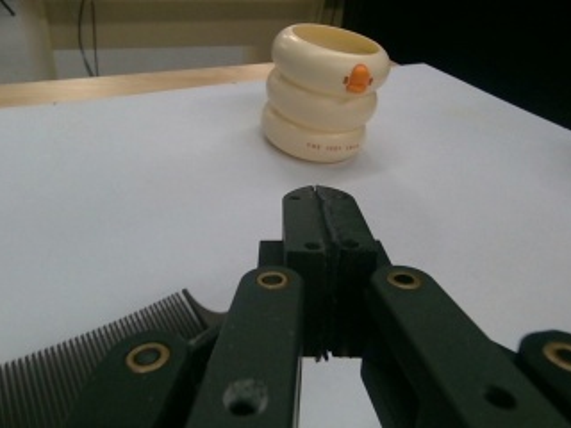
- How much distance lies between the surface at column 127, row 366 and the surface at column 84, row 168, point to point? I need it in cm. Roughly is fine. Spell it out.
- Twenty-eight centimetres.
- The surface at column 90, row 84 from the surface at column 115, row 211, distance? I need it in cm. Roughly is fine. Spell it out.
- Twenty-five centimetres.
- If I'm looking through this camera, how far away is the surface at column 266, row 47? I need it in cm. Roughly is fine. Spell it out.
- One hundred seventy-one centimetres.
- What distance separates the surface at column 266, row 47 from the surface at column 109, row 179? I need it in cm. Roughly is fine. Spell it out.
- One hundred fifty-nine centimetres.
